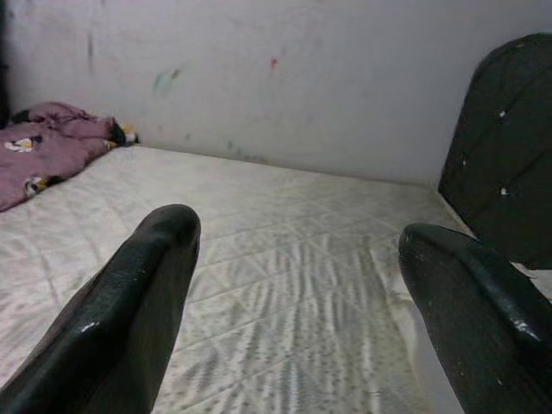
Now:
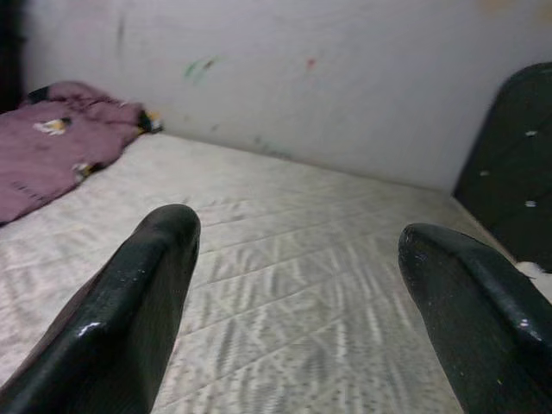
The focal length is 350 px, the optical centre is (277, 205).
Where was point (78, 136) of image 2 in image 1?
[44, 152]
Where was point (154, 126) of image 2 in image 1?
[129, 139]
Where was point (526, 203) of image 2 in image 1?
[500, 192]
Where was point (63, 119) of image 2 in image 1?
[34, 137]
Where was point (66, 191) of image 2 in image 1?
[14, 205]
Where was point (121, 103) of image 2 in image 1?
[97, 118]
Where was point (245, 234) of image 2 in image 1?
hidden
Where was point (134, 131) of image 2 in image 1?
[106, 145]
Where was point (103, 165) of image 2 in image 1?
[62, 178]
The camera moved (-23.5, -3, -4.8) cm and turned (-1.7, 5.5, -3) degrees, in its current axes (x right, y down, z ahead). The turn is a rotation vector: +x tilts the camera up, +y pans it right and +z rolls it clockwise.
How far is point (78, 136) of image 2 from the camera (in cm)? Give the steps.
In image 1: (44, 152)
Lens distortion: small
Without the rotation = (44, 152) rotated by (1.7, -5.5, 3) degrees = (-6, 123)
Parallax in x = -6 − 78 = -84 px
Pixels from centre = -6 − 277 = -283 px
Depth = (focal length × move right − pixels from centre × move ahead) / parallax = (350 × (-23.5) − (-283) × (-4.8)) / (-84) = (-8225 − 1358.4) / (-84) = -9583.4 / (-84) = 114.1 cm
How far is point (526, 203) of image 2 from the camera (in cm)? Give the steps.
In image 1: (500, 192)
Lens distortion: small
Without the rotation = (500, 192) rotated by (1.7, -5.5, 3) degrees = (456, 193)
Parallax in x = 456 − 526 = -70 px
Pixels from centre = 456 − 277 = 179 px
Depth = (focal length × move right − pixels from centre × move ahead) / parallax = (350 × (-23.5) − 179 × (-4.8)) / (-70) = (-8225 − (-859.2)) / (-70) = -7365.8 / (-70) = 105.2 cm
